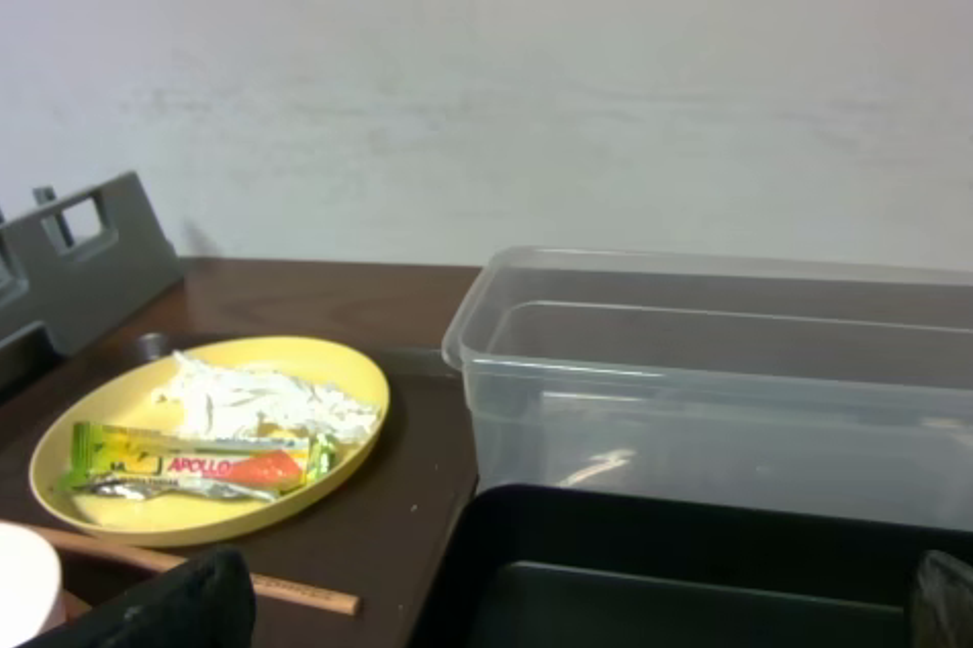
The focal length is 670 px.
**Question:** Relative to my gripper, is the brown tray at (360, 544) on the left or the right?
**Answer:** Left.

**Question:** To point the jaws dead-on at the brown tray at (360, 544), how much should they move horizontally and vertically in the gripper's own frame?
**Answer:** Left by 0.104 metres / down by 0.143 metres.

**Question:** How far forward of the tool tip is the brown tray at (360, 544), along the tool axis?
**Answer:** 0.185 metres.

